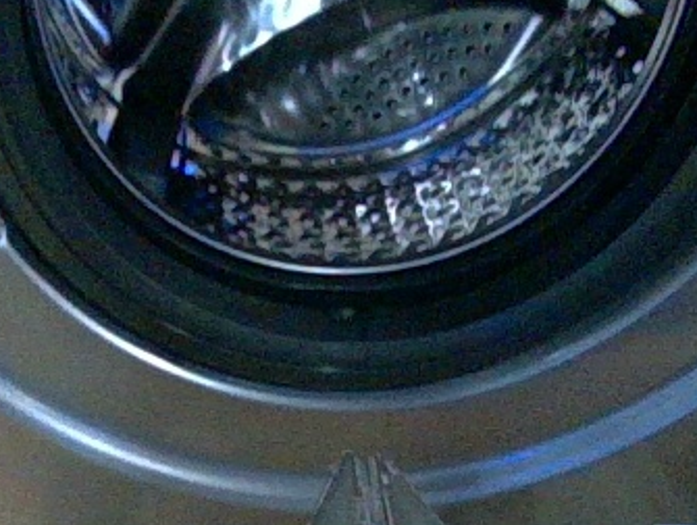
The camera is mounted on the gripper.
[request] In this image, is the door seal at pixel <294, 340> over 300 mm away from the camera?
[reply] Yep
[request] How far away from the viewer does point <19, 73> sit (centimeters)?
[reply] About 36.9 cm
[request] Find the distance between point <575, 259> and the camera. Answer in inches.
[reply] About 18.8 in
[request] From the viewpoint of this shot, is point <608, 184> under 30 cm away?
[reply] Nope
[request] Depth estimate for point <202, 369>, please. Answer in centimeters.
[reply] About 45.5 cm
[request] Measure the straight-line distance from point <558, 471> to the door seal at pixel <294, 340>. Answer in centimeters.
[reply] About 17.5 cm
